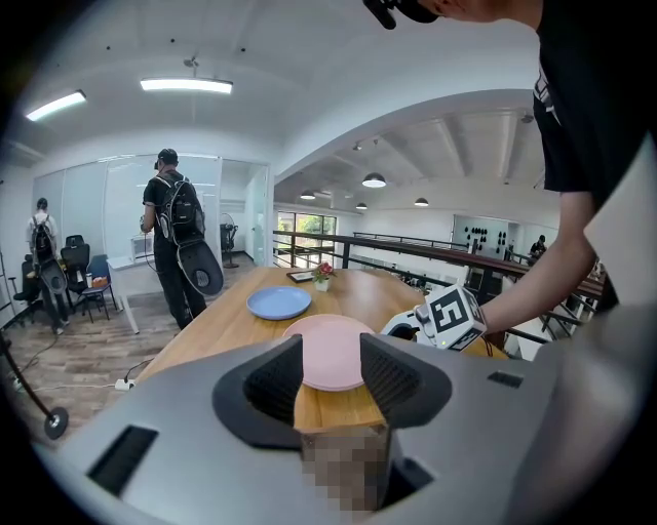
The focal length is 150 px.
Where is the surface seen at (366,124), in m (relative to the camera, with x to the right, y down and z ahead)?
(0.374, -1.373, 1.210)

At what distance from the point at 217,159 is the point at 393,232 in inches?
272.71

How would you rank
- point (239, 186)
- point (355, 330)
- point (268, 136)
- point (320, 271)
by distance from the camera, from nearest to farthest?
point (355, 330)
point (320, 271)
point (268, 136)
point (239, 186)

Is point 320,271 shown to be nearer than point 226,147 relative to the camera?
Yes

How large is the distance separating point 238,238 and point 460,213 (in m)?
8.38

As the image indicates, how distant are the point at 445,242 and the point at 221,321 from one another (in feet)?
23.85

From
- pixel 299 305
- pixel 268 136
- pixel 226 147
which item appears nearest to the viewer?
pixel 299 305

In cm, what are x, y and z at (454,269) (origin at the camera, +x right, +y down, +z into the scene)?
(461.3, 23.6, 481.6)

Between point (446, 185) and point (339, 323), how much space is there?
23.228 feet

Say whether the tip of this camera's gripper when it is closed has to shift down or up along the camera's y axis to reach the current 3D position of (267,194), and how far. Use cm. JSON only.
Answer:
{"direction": "up", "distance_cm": 141.5}

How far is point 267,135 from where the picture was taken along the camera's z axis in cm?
244.6

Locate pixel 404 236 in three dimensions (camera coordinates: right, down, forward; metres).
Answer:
(3.438, -1.205, 6.577)

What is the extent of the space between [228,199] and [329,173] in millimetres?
3770

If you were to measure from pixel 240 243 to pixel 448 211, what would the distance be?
26.557 feet

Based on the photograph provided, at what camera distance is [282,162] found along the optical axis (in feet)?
8.66

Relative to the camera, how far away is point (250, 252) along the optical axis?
4618 millimetres

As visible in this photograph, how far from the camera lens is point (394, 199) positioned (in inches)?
251.36

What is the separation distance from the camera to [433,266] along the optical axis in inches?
213.25

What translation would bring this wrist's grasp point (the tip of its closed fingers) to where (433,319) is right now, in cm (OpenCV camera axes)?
(15.3, 3.4, 9.5)

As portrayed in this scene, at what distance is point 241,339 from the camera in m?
0.38

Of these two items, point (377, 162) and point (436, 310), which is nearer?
point (436, 310)

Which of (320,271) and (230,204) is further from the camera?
(230,204)

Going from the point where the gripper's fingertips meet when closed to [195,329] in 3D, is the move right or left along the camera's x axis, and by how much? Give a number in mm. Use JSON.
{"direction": "left", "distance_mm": 427}

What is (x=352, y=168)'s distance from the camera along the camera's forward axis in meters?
4.97

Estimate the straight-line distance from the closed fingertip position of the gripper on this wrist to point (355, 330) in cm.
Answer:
37.0

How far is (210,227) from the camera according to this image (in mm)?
2300

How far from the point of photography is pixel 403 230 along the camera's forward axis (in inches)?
257.70
